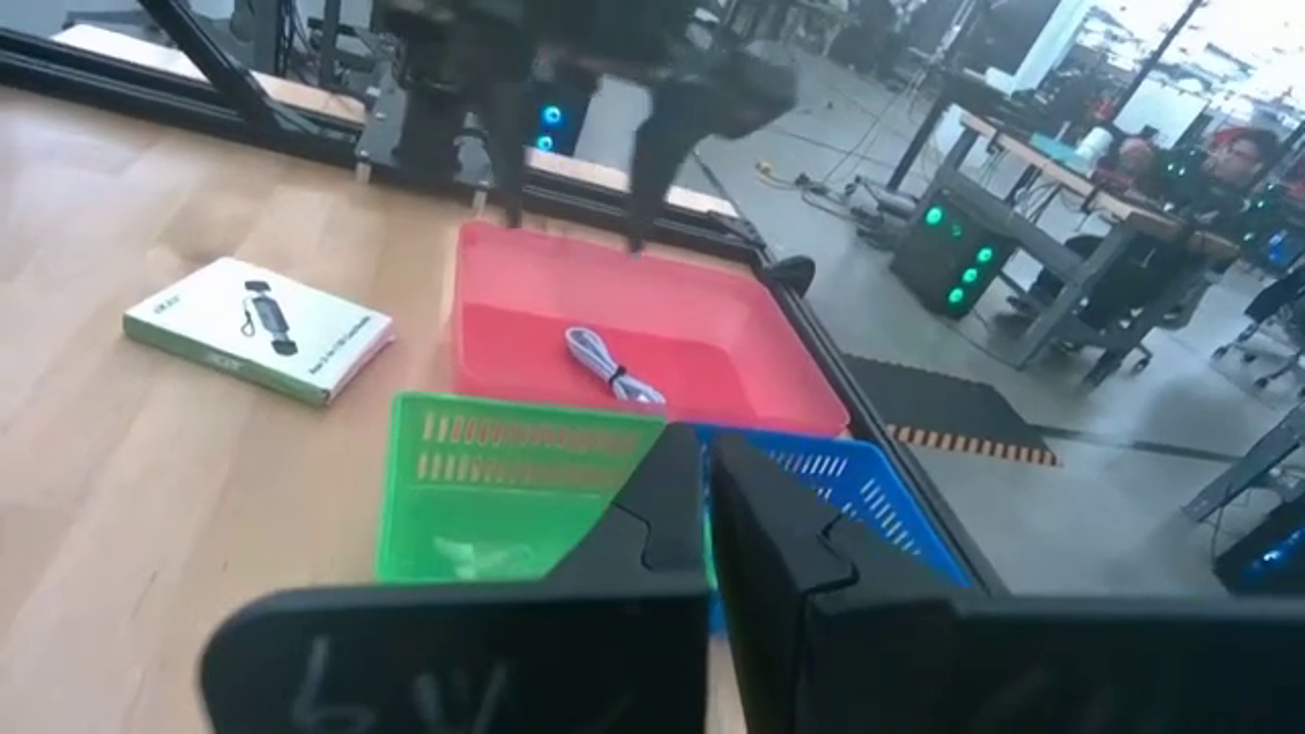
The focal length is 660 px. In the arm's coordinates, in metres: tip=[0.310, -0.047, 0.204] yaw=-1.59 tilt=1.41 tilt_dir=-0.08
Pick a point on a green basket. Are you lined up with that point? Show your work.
Green basket: at (510, 472)
Going straight down, the gripper lands: below the image
Offset right in the image: about -0.030 m
Offset up in the image: about 0.201 m
Image right, in the arm's axes = (cos(yaw), sin(yaw)) = (cos(-1.59), sin(-1.59)) = (-0.019, -1.000)
Image up, in the arm's axes = (-sin(yaw), cos(yaw)) = (1.000, -0.019)
Move = offset right * image right + offset up * image up = -0.030 * (-0.019, -1.000) + 0.201 * (1.000, -0.019) = (0.202, 0.026) m
New position = tip + move = (0.310, -0.047) + (0.202, 0.026) = (0.512, -0.021) m
Length of the move = sqrt(0.202^2 + 0.026^2) = 0.204 m
Lined up (within 0.02 m)? 0.204 >= 0.02, so no
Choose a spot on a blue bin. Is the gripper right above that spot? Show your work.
Blue bin: at (841, 467)
Going straight down, the gripper lands: below the image
Offset right in the image: about 0.178 m
Offset up in the image: about 0.260 m
Image right, in the arm's axes = (cos(yaw), sin(yaw)) = (cos(-1.59), sin(-1.59)) = (-0.019, -1.000)
Image up, in the arm's axes = (-sin(yaw), cos(yaw)) = (1.000, -0.019)
Move = offset right * image right + offset up * image up = 0.178 * (-0.019, -1.000) + 0.260 * (1.000, -0.019) = (0.257, -0.183) m
New position = tip + move = (0.310, -0.047) + (0.257, -0.183) = (0.567, -0.230) m
Length of the move = sqrt(0.257^2 + (-0.183)^2) = 0.315 m
Lined up (within 0.02 m)? 0.315 >= 0.02, so no
